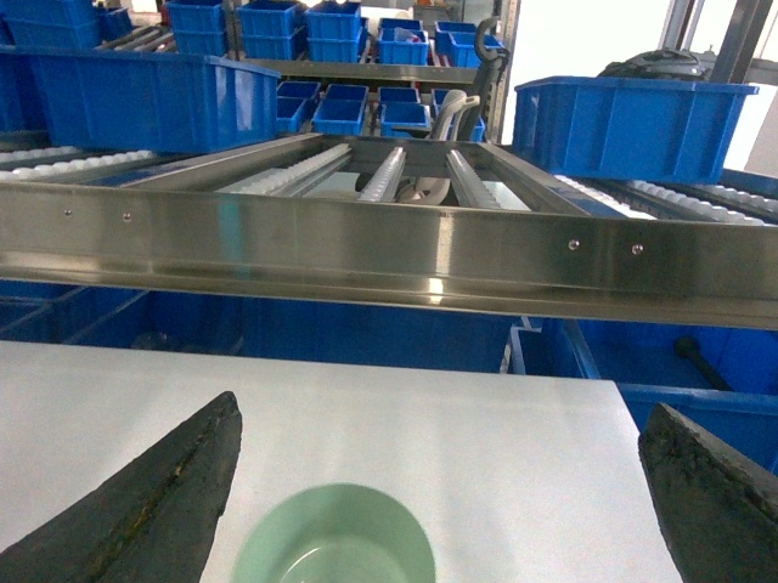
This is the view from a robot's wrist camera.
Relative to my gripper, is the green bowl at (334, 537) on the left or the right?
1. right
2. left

2

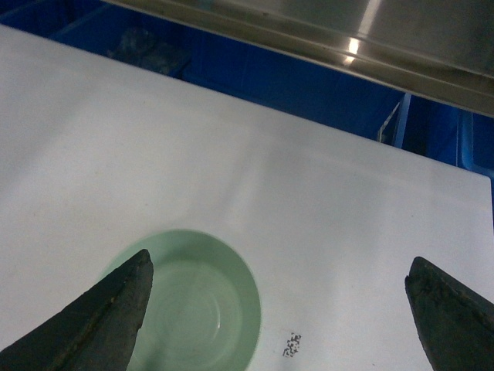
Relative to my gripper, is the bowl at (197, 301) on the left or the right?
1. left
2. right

1

